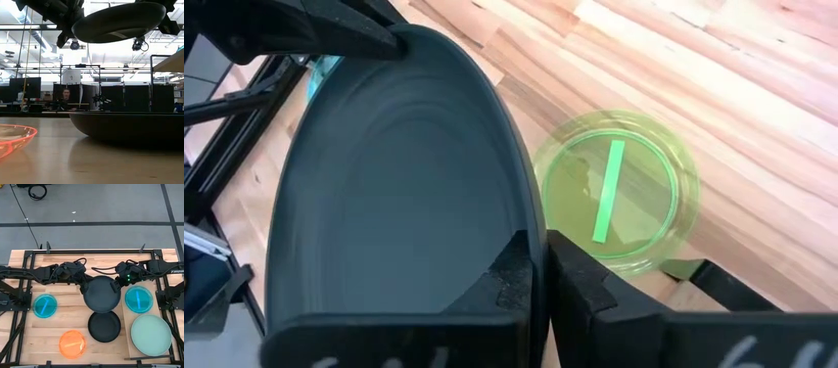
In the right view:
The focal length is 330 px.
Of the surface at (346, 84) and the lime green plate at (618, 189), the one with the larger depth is the lime green plate at (618, 189).
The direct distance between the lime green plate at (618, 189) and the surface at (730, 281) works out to 19 cm.
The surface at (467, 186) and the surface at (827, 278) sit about 28 cm from each other.
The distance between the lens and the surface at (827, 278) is 24 cm.
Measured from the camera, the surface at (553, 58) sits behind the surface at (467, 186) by 24 cm.
